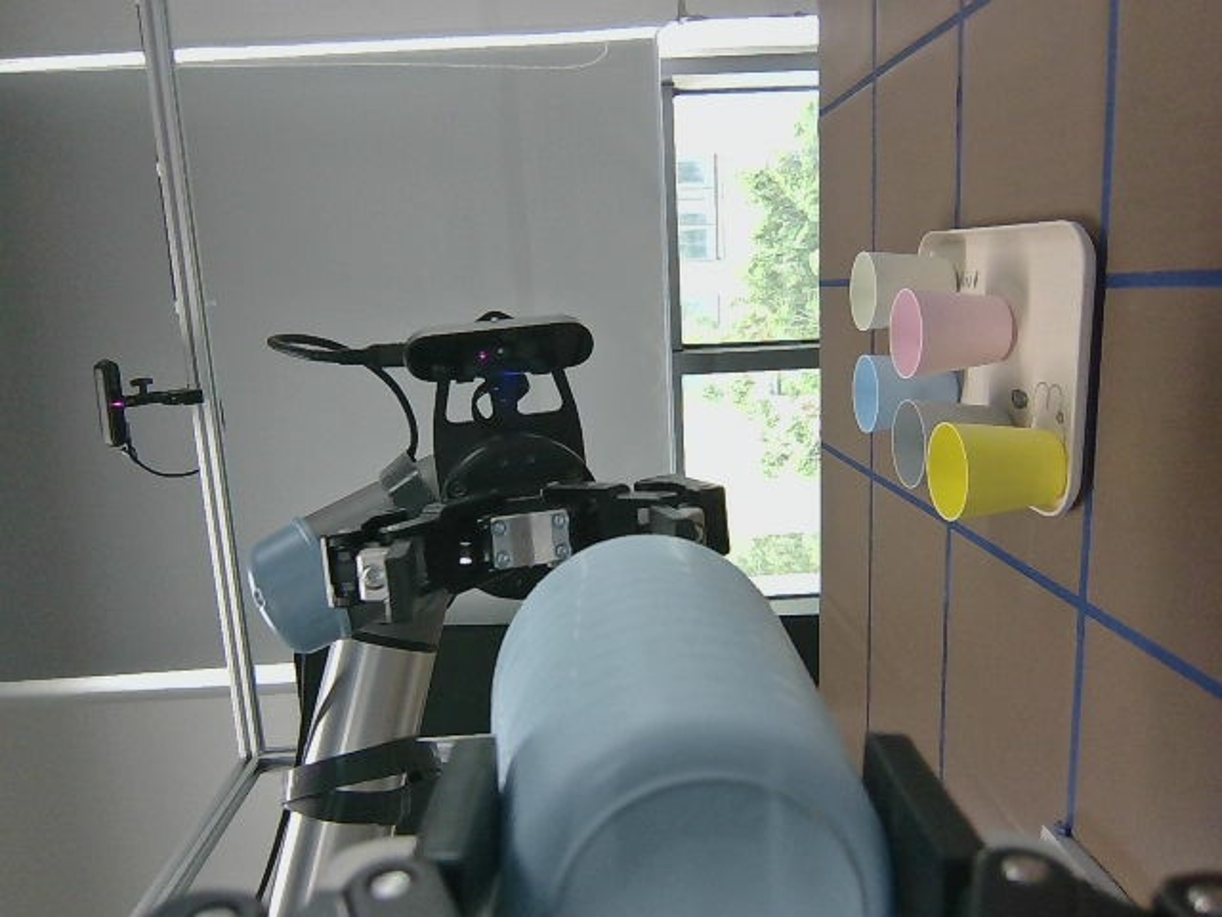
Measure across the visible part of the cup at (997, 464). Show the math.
True span ≈ 6.5 cm
Edge pixels: (997, 426), (997, 512)
Apparent span = 512 − 426 = 86 px
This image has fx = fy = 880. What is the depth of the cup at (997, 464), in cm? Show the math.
Distance from the camera = focal length × true span / apparent span = 880 × 6.5 / 86 = 66.5 cm
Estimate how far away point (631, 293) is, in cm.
237.6
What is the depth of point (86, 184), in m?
2.196
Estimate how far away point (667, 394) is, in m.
2.441
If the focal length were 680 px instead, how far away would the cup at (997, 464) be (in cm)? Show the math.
Distance from the camera = focal length × true span / apparent span = 680 × 6.5 / 86 = 51.4 cm
